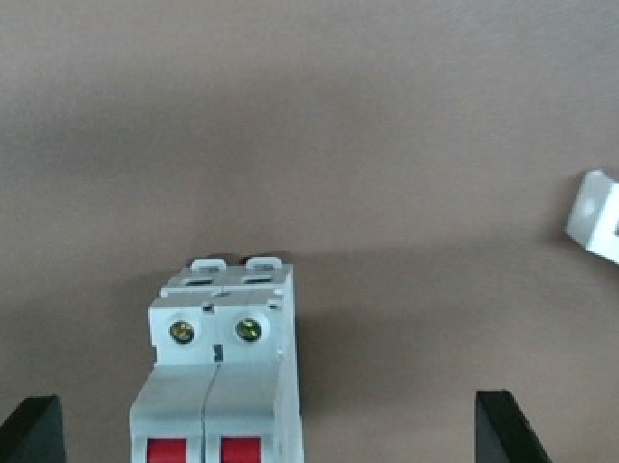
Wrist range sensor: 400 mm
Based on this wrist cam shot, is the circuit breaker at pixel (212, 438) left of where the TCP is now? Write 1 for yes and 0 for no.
1
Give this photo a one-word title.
Electrical
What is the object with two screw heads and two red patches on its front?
It looks like a white two-pole circuit breaker or fuse holder.
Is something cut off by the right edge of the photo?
Yes, a white object.
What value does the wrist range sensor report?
400 mm
